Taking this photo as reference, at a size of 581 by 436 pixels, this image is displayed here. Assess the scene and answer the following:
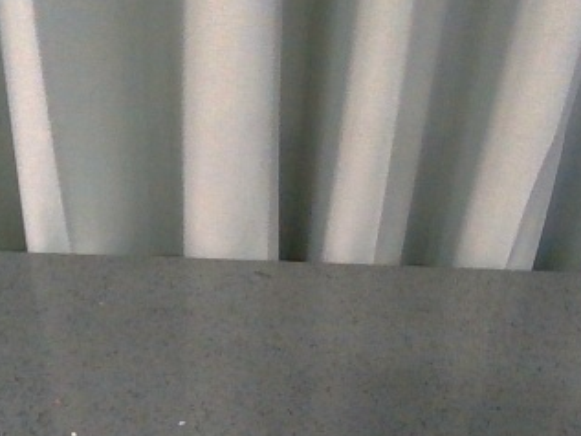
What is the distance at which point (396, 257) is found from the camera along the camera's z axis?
701 millimetres

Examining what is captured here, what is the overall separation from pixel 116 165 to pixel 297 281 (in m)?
0.189

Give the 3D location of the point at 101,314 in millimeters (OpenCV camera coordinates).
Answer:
(-153, 78, 580)

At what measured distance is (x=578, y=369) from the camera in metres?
0.561

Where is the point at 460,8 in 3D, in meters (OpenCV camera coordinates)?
(0.136, -0.168, 0.628)

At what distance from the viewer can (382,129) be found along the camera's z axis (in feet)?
2.039

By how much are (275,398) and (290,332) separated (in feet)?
0.274

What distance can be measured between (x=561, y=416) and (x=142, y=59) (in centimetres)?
42.1

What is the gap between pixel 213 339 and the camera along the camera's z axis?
0.559 m

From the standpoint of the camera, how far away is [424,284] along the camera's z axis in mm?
661

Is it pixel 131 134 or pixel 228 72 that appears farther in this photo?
pixel 131 134

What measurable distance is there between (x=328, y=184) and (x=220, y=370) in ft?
0.703

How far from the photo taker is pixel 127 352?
1.756 ft

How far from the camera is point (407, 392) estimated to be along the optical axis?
0.517 m

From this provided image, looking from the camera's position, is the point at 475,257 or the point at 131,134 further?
the point at 475,257

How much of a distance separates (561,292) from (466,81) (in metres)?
0.203

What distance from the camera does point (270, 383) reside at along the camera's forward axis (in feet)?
1.684

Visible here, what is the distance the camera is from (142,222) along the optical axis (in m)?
0.678

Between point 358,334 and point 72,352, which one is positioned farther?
point 358,334

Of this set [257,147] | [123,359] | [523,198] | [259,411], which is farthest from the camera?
[523,198]

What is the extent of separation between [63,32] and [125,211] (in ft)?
0.555

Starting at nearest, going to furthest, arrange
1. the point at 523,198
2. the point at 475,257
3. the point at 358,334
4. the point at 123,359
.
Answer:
the point at 123,359
the point at 358,334
the point at 523,198
the point at 475,257

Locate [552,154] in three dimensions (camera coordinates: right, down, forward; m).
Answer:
(0.216, -0.051, 0.636)
